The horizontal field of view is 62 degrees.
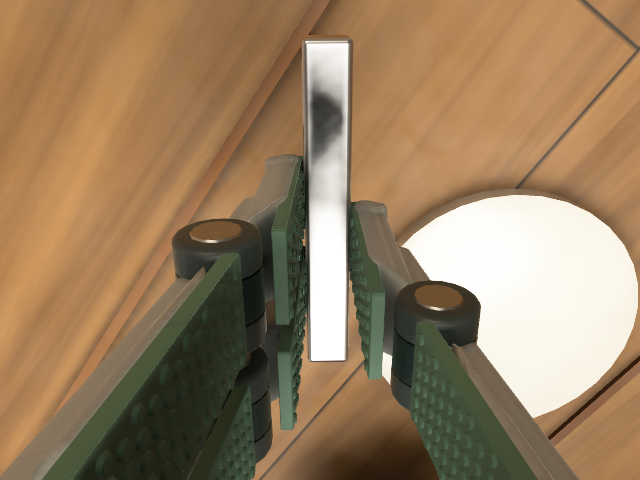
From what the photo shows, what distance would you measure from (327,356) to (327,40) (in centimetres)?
11.5

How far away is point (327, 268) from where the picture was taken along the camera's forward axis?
19.2 cm

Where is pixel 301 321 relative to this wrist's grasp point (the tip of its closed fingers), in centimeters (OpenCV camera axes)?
(-0.9, 2.0, 0.3)

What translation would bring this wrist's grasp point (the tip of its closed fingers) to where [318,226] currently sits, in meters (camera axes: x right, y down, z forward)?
(-0.003, -0.012, 0.009)

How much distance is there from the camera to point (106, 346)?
0.302 m

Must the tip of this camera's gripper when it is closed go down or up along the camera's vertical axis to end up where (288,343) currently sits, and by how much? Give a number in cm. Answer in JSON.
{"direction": "down", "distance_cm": 2.0}

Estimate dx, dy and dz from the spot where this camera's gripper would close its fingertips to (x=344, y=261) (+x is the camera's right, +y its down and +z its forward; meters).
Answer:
(0.006, 0.001, 0.015)

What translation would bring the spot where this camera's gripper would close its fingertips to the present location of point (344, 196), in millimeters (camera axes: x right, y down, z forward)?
(6, -22, 5)

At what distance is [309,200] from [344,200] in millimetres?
12

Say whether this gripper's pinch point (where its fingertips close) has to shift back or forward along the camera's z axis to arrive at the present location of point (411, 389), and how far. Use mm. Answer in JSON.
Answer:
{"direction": "back", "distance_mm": 51}

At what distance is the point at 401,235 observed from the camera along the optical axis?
0.278m

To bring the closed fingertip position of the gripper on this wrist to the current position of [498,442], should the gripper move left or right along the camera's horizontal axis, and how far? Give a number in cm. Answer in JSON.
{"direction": "right", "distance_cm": 2.6}

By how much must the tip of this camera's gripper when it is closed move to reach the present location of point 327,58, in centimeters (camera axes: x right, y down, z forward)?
(0.0, -6.3, -1.3)

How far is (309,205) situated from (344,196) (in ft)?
0.041

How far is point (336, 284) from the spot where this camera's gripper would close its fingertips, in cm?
2.1

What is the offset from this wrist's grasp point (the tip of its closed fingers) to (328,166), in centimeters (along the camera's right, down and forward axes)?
(0.0, -3.1, 0.1)

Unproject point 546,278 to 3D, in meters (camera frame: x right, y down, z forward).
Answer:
(0.117, 0.020, 0.274)

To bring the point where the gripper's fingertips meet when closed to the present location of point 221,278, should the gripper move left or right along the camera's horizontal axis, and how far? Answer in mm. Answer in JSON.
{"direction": "left", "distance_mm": 21}

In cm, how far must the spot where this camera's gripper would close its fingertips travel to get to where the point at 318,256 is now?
1.4

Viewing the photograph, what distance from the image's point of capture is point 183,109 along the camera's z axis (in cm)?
25.3
